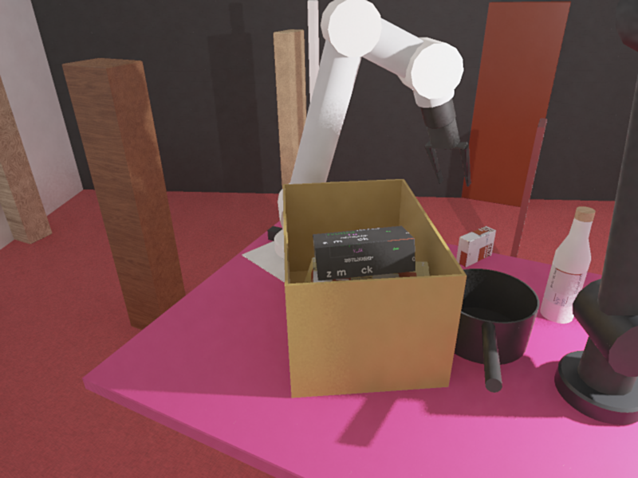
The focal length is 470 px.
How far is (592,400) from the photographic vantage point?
0.70 metres

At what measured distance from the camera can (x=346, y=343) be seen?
71.1cm

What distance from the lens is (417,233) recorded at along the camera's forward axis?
2.945ft

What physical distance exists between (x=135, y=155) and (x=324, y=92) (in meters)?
1.14

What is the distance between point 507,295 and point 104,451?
61.19 inches

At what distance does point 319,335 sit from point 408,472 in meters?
0.22

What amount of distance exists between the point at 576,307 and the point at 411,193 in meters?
0.36

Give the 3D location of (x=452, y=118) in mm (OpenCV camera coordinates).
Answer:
(291, -263, 1014)

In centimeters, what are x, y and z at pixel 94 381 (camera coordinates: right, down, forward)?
(-38.4, 24.4, 79.8)

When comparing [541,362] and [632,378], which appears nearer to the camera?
[632,378]

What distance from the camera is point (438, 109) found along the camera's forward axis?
0.99 m

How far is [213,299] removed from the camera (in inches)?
39.45

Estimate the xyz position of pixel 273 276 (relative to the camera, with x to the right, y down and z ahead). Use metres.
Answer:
(-0.104, 0.086, 1.078)

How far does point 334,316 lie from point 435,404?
229 mm

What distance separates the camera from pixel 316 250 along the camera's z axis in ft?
2.48

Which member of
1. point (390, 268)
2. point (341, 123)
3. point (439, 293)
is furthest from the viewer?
point (341, 123)

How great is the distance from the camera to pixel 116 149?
5.928ft

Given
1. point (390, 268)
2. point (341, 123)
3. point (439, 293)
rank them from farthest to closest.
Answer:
1. point (341, 123)
2. point (390, 268)
3. point (439, 293)

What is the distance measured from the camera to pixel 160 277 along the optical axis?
211.7 cm

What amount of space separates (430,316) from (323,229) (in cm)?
39.9

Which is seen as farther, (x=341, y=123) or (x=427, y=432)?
(x=341, y=123)

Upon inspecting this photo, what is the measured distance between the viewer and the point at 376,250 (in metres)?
0.76

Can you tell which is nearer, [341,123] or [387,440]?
[387,440]
